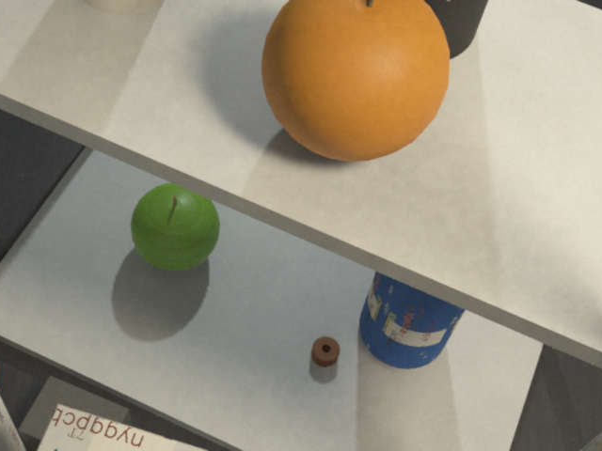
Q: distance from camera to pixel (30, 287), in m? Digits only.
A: 0.669
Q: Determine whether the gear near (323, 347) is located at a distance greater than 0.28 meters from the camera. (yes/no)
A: yes
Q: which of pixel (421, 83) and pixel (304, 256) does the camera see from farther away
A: pixel (304, 256)
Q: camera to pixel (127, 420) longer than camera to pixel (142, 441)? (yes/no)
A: yes
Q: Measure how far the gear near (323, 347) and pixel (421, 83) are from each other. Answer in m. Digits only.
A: 0.351
